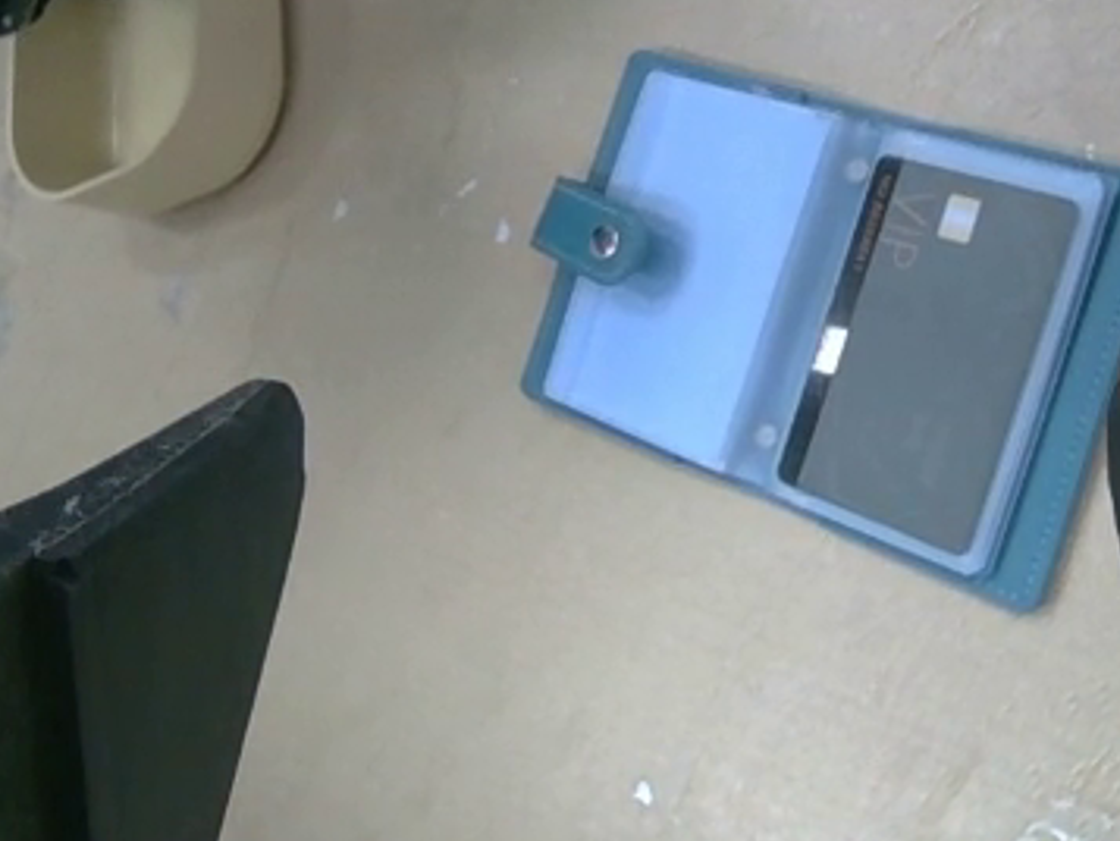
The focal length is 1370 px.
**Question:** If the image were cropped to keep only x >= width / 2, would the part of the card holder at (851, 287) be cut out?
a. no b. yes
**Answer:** a

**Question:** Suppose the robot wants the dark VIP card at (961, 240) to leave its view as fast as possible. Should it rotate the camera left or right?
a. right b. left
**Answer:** b

